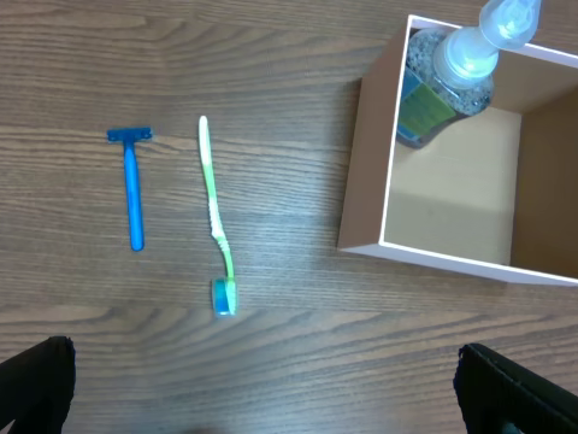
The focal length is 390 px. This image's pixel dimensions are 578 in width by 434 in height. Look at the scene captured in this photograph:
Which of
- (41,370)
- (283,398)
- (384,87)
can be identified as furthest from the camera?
(283,398)

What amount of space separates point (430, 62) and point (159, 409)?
371 mm

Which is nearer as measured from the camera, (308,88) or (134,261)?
(134,261)

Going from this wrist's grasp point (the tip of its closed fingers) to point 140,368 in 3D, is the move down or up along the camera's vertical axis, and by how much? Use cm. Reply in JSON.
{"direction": "down", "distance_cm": 10.1}

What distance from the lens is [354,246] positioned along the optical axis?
1.134 feet

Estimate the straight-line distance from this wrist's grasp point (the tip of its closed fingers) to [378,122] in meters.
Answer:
0.281

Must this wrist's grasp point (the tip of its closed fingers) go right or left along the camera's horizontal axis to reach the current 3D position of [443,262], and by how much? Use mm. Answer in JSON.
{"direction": "right", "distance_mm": 130}

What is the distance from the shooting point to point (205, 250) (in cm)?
36.3

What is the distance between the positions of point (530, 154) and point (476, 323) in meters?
0.183

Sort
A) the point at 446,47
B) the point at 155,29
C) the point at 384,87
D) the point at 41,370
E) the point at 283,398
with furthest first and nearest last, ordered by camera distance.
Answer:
the point at 155,29 → the point at 283,398 → the point at 384,87 → the point at 446,47 → the point at 41,370

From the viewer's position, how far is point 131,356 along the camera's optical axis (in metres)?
0.339

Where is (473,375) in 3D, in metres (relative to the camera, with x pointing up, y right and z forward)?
(-0.036, 0.041, 0.089)

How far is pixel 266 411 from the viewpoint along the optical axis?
13.92 inches

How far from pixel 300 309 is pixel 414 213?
15.1 centimetres

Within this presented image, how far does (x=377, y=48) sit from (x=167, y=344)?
1.202 feet

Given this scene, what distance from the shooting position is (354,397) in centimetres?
37.0

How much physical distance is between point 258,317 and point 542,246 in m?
0.282

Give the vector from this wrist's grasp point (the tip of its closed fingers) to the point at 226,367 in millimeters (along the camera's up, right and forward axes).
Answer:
(-103, -50, 258)

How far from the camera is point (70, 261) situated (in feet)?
1.118

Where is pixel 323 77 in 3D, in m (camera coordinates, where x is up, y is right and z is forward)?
(0.144, 0.035, 0.408)

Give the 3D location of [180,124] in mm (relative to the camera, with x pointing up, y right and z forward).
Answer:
(89, -106, 375)

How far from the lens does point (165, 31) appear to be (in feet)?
1.263

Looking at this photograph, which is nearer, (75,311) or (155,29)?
(75,311)

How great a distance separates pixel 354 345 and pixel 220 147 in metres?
0.229

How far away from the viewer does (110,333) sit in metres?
0.339

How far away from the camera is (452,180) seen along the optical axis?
41.7 centimetres

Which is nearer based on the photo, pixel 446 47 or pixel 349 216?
pixel 446 47
